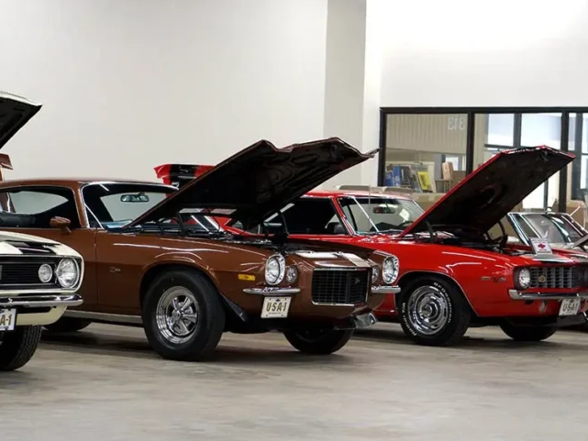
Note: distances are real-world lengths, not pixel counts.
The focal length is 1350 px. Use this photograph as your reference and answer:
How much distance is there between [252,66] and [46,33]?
12.5 feet

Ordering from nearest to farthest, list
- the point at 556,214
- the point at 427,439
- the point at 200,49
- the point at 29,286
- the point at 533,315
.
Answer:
1. the point at 427,439
2. the point at 29,286
3. the point at 533,315
4. the point at 556,214
5. the point at 200,49

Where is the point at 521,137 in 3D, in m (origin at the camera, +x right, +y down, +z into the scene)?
(3.56, -1.29, 21.39)

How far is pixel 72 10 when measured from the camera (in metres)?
18.3

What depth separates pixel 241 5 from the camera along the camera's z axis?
67.3 feet

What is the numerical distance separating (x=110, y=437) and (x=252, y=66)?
14.5 meters

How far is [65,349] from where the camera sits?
10.9 meters

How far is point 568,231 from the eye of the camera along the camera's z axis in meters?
15.2

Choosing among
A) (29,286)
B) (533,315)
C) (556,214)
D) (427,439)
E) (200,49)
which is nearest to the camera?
(427,439)

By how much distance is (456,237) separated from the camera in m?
12.9

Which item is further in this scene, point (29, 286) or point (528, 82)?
point (528, 82)

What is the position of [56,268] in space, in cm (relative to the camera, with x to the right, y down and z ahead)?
(-154, 31, 872)

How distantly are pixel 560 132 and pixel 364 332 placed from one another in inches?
327

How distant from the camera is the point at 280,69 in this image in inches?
835

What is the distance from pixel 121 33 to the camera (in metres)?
18.9

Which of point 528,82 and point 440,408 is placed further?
point 528,82

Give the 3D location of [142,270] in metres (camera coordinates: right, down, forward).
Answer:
(-1.15, 0.38, 10.23)

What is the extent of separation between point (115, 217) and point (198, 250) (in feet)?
4.17

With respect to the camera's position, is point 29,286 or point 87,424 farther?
point 29,286

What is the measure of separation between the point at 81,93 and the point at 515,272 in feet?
28.0

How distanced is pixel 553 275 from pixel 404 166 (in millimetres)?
10476

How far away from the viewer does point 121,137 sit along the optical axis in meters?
19.0

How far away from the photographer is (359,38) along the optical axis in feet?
71.7
